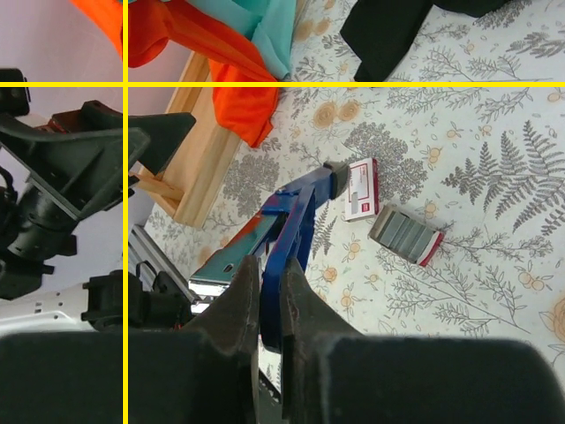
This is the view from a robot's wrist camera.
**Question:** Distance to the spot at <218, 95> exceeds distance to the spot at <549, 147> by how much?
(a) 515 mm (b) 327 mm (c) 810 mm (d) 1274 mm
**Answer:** (b) 327 mm

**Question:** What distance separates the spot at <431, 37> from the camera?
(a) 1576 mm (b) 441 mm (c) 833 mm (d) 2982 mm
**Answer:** (b) 441 mm

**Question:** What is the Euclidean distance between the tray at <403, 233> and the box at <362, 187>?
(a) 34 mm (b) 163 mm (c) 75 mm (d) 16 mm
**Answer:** (c) 75 mm

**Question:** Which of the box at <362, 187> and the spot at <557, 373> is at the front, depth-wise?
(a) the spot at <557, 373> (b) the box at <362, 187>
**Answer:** (a) the spot at <557, 373>

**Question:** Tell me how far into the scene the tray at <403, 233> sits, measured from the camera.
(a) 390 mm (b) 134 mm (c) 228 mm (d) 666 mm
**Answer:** (a) 390 mm

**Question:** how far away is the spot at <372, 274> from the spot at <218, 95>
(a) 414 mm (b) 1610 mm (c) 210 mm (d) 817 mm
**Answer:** (a) 414 mm

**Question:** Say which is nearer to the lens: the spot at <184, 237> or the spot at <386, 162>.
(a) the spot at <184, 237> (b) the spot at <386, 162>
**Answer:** (b) the spot at <386, 162>

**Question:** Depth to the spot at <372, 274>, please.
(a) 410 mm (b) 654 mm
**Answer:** (a) 410 mm

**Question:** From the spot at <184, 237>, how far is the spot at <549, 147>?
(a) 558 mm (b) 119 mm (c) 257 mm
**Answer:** (a) 558 mm

